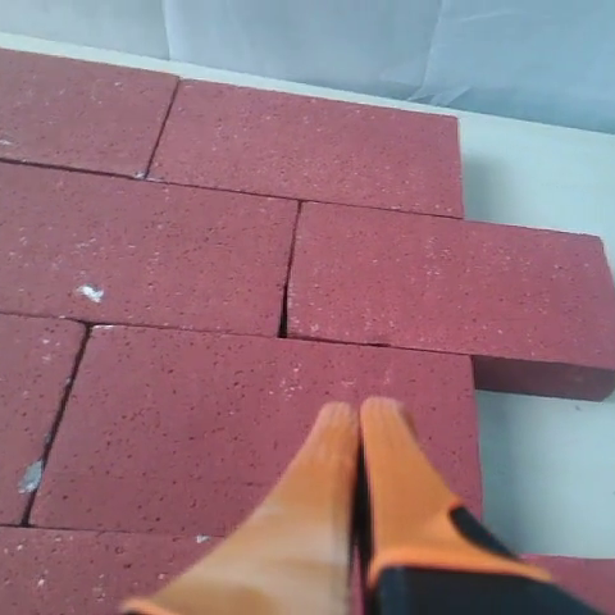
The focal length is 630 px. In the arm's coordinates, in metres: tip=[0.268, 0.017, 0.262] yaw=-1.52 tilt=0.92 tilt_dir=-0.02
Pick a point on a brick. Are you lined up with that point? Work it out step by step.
Brick: at (246, 140)
Where the gripper would land if lowered vertically: (306, 592)
Offset right in the image: about -0.066 m
Offset up in the image: about 0.318 m
Image right, in the arm's axes = (cos(yaw), sin(yaw)) = (cos(-1.52), sin(-1.52)) = (0.051, -0.999)
Image up, in the arm's axes = (-sin(yaw), cos(yaw)) = (0.999, 0.051)
Move = offset right * image right + offset up * image up = -0.066 * (0.051, -0.999) + 0.318 * (0.999, 0.051) = (0.314, 0.082) m
Goal = tip + move = (0.268, 0.017) + (0.314, 0.082) = (0.582, 0.099) m
Length of the move = sqrt(0.314^2 + 0.082^2) = 0.325 m
Lined up (within 0.02 m)? 0.325 >= 0.02, so no
